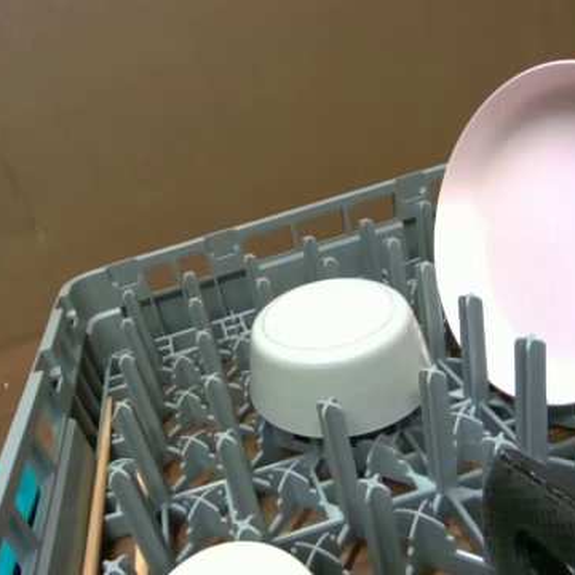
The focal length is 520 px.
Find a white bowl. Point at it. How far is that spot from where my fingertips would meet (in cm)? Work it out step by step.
Where the fingertips would meet: at (233, 476), depth ≈ 9.5 cm
White bowl: at (337, 341), depth ≈ 28.5 cm
Forward = object depth − fingertip depth = 28.5 − 9.5 = 19.0 cm
Right of the fingertips ≈ 5.7 cm
Down from the fingertips ≈ -0.4 cm
Total distance = √(forward² + right² + down²) = √(19.0² + 5.7² + (-0.4)²) = 19.8 cm
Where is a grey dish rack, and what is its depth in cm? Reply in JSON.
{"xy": [146, 350], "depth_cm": 46.4}
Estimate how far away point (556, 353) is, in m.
0.29
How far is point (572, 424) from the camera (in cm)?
30.1
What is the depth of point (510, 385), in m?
0.31
